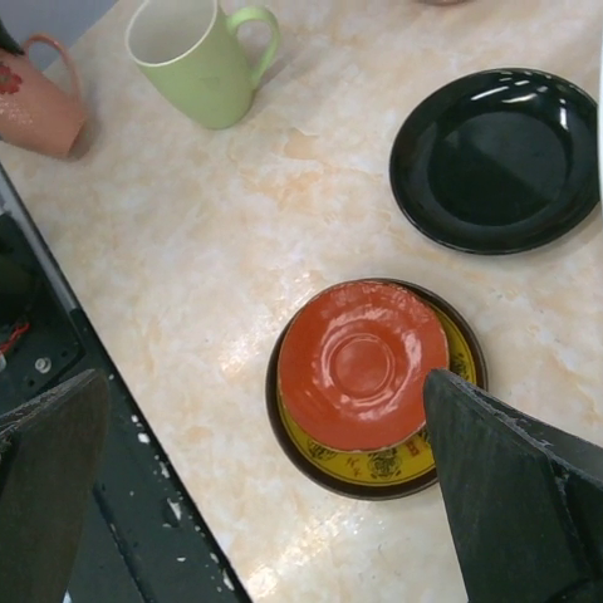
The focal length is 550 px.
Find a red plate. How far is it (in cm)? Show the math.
Pixel: (363, 346)
Edges: (328, 446), (391, 284)
Apparent size = sqrt((391 - 328)**2 + (446 - 284)**2) = 174 px
True size ~ 11.9 cm
Distance = focal length * true size / apparent size = 550 * 11.9 / 174 = 37.6 cm
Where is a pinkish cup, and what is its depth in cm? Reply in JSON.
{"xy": [11, 101], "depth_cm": 48.1}
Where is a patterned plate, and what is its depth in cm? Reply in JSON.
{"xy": [385, 474], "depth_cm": 35.8}
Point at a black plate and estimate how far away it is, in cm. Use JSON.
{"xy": [496, 141], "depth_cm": 40.1}
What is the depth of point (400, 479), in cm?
35.2
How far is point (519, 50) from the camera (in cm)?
42.6
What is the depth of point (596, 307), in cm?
35.2
